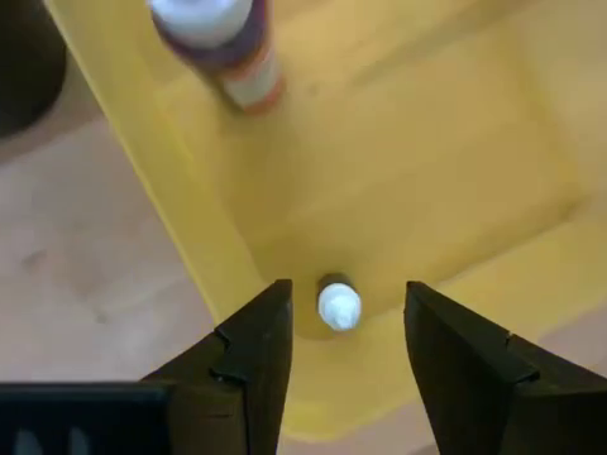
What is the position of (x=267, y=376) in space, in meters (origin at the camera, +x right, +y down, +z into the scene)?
(-0.006, 0.026, 0.072)

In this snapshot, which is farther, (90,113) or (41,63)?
(90,113)

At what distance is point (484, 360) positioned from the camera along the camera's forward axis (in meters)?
0.066

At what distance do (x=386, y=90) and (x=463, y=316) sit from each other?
0.142m

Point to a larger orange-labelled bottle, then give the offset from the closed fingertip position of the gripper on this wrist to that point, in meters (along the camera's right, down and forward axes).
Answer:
[226,46], offset (-0.034, -0.068, 0.001)

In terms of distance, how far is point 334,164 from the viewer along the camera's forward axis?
199mm

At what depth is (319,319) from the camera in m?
0.203

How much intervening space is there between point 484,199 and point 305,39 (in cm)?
11.7

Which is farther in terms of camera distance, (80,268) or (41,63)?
(80,268)

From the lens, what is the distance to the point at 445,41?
0.195 m

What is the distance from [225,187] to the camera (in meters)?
0.199

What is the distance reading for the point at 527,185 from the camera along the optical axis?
0.654ft

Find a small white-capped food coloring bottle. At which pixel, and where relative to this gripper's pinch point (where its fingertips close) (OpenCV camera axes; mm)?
(340, 305), offset (2, 13, 63)

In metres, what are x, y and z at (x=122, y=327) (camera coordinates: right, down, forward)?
(-0.090, 0.050, 0.205)

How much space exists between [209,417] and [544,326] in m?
0.210

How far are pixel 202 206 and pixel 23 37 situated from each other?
92 mm

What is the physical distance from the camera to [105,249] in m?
0.202

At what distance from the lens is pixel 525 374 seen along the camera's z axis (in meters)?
0.060
